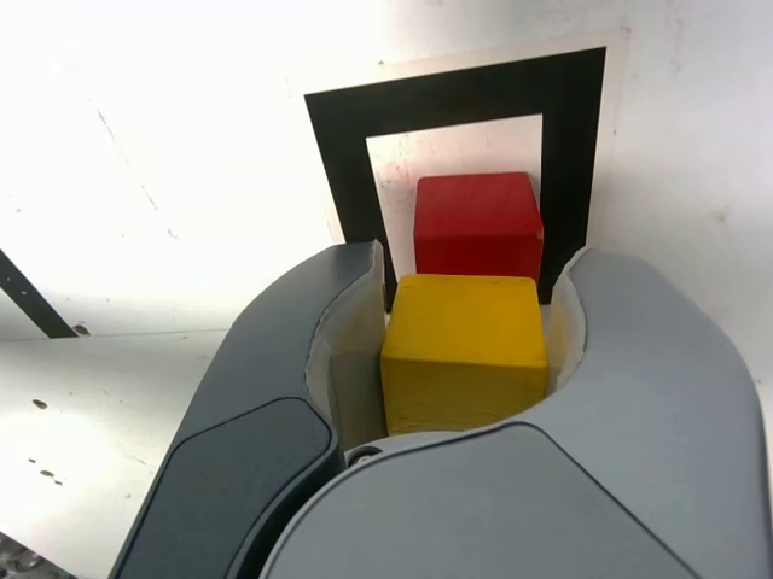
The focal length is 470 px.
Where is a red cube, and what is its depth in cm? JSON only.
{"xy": [477, 224], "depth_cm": 15.0}
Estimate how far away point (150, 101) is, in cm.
16.9
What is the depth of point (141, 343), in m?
0.262
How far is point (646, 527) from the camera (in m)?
0.050
